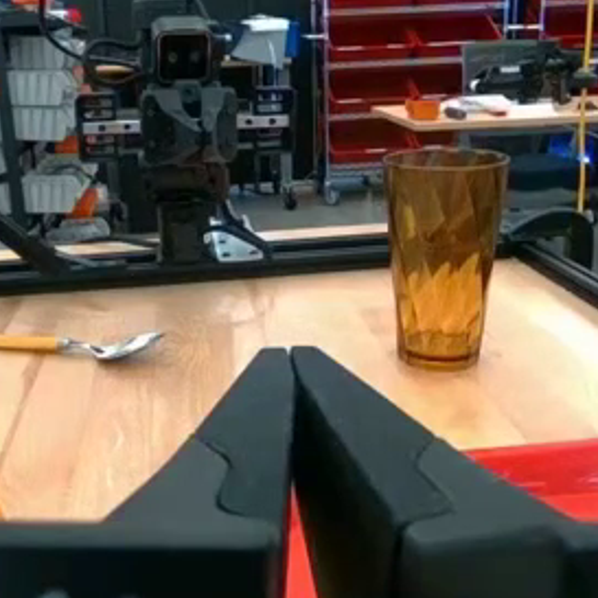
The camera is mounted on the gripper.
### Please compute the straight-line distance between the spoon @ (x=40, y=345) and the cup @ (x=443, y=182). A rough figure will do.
About 35cm

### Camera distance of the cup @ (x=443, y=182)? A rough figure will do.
About 49cm

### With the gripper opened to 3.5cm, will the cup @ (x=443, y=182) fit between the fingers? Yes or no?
No

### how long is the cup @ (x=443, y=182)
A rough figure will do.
About 17cm

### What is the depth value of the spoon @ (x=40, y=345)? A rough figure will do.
About 60cm

